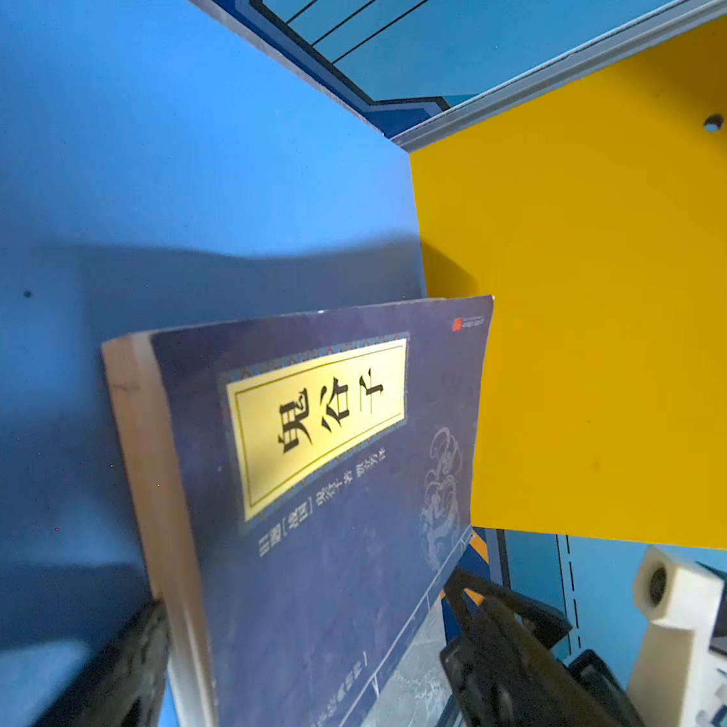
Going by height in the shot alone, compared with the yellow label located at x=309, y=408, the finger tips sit lower.
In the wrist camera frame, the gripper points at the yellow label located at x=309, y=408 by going up.
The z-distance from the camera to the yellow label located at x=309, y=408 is 4.4 inches.
